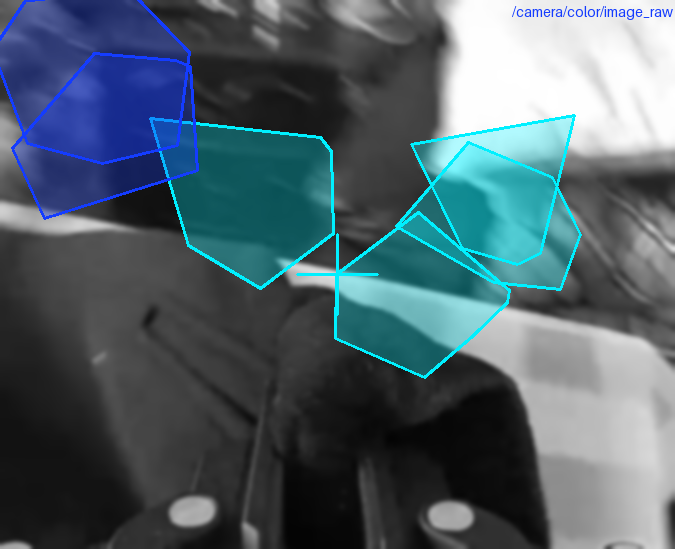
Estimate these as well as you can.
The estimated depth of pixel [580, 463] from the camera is 312 mm.
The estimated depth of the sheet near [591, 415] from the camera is 341 mm.
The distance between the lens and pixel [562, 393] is 354 mm.
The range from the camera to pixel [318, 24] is 1028 mm.
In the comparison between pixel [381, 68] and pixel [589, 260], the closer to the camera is pixel [589, 260].
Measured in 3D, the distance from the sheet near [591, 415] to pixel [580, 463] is 40 mm.
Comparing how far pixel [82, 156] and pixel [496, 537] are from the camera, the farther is pixel [82, 156].
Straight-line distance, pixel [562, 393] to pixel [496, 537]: 310 mm.
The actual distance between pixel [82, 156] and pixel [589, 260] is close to 919 mm.
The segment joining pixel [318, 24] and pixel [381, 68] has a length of 210 mm.
